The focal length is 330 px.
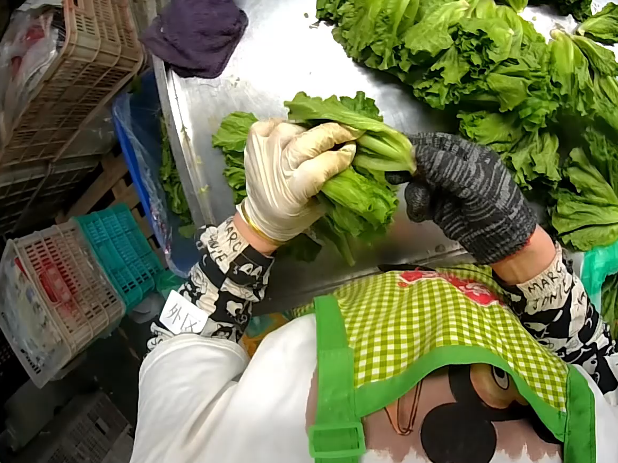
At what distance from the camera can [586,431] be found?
119mm

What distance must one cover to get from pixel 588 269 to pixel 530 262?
176 millimetres

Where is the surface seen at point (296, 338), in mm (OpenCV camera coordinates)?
(-12, 92, 273)

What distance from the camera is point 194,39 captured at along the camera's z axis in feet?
1.215

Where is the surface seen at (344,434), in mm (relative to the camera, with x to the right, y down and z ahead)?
(16, 111, 152)

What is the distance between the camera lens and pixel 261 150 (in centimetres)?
25.3

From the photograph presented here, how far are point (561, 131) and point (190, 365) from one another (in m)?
0.519

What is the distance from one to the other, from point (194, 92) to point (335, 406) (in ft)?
1.455

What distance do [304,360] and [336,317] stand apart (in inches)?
1.77

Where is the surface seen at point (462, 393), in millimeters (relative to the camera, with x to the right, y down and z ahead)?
(98, 109, 178)

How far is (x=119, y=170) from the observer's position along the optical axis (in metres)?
1.277

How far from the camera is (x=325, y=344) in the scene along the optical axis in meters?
0.231

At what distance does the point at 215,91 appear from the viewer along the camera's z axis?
1.399ft

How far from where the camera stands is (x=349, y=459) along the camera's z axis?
14.3 cm

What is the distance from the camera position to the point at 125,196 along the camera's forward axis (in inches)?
52.31

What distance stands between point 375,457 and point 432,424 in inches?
1.71

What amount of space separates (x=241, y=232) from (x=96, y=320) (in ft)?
3.019

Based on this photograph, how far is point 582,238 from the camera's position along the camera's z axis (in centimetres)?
30.4
